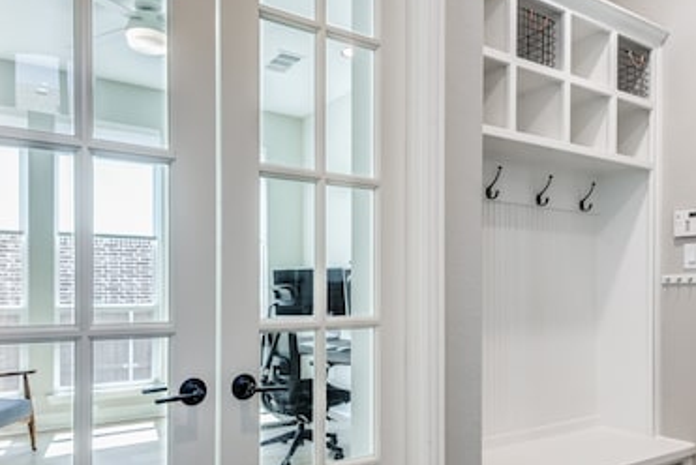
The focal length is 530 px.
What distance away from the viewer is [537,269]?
2.71m

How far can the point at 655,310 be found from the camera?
2700mm

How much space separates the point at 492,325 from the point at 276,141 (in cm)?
153

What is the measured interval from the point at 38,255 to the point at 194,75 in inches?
22.8

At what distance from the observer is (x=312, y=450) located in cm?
149

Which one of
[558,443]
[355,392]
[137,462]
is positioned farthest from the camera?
[558,443]

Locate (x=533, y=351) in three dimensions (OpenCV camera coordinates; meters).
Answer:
(0.95, 0.62, 2.66)

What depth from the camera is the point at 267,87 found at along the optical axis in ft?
5.00

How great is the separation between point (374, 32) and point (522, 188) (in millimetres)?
1313

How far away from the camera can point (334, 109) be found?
1630 millimetres

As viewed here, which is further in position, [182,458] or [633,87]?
[633,87]

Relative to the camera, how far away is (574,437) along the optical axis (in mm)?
2642

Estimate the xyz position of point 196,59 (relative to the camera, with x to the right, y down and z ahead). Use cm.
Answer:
(-39, -43, 140)

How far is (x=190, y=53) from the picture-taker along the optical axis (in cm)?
139

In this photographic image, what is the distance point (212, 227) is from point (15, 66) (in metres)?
0.55

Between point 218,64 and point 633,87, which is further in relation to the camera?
point 633,87

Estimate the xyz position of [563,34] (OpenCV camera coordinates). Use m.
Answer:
(0.97, -0.88, 2.49)

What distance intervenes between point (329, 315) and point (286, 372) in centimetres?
21

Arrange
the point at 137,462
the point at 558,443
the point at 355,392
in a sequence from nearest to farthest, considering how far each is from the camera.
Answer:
the point at 137,462
the point at 355,392
the point at 558,443

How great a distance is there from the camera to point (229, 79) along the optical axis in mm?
1439

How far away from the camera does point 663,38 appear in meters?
2.85

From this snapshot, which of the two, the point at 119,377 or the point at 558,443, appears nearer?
the point at 119,377

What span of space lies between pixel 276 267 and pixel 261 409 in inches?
15.6
